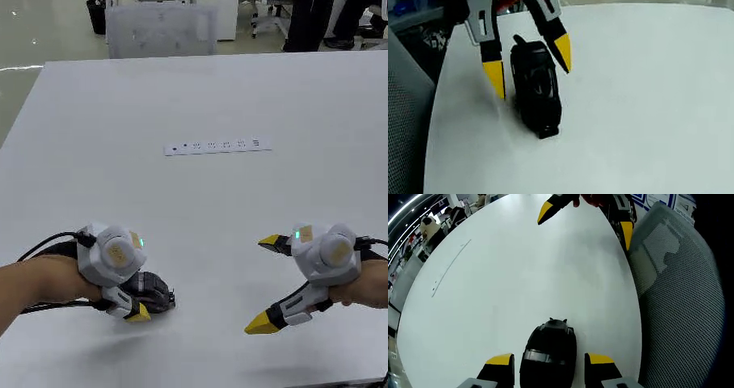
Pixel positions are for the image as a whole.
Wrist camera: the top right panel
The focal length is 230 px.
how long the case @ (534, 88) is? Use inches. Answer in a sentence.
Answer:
The overall length of the case @ (534, 88) works out to 4.3 inches.
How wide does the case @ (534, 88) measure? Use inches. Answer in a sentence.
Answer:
The width across the case @ (534, 88) works out to 1.8 inches.
